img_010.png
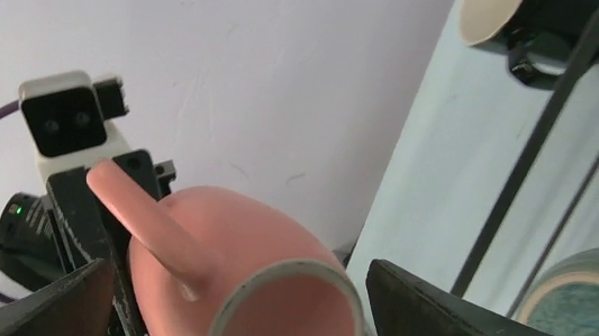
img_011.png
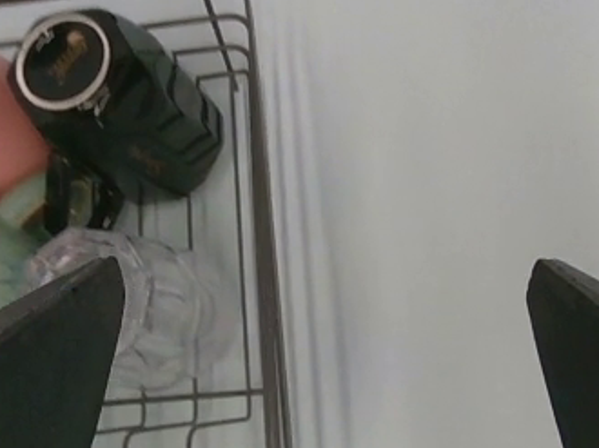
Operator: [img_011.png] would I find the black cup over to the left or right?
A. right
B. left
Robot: B.
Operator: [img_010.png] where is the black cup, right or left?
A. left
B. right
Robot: B.
